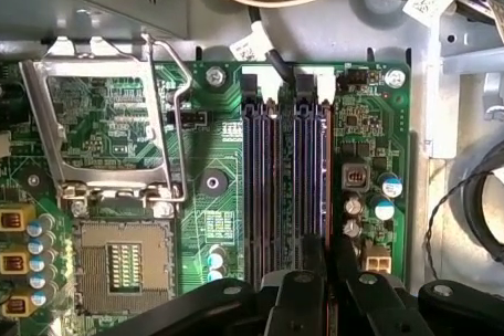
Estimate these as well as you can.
**Question:** is the processor socket @ 120,261 thinner than 0.9 inches across
True or false?
**Answer:** False

**Question:** What's the distance to the outermost sockets @ 318,174 from the camera position? Roughly is fine.
**Answer:** 6 inches

